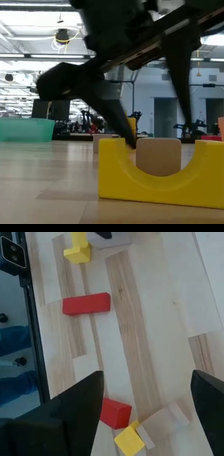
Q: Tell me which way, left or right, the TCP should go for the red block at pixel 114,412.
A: left
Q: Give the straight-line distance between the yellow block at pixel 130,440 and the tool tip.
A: around 17.5 cm
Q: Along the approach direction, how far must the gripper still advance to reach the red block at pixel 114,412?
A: around 12.9 cm
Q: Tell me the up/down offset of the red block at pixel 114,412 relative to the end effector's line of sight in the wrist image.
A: 12.7 cm down
